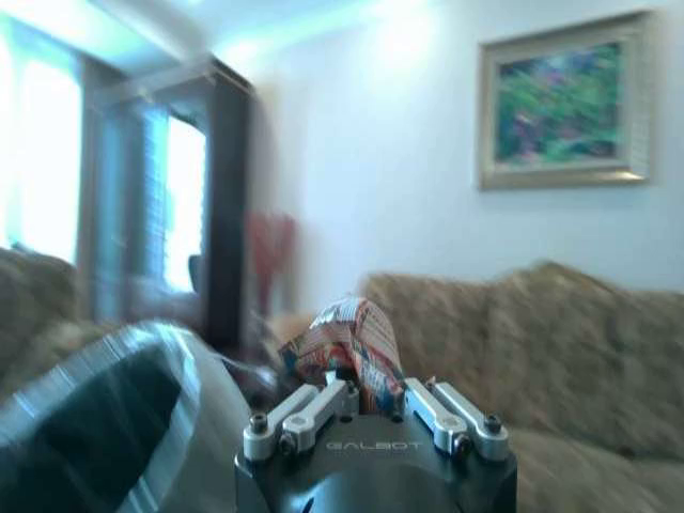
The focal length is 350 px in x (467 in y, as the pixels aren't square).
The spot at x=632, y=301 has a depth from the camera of 151 centimeters.
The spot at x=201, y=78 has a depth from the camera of 256 centimeters.
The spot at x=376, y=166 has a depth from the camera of 238 centimeters.
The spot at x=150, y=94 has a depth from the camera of 285 centimeters.
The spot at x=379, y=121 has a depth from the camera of 239 centimeters.
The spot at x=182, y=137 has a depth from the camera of 268 centimeters.
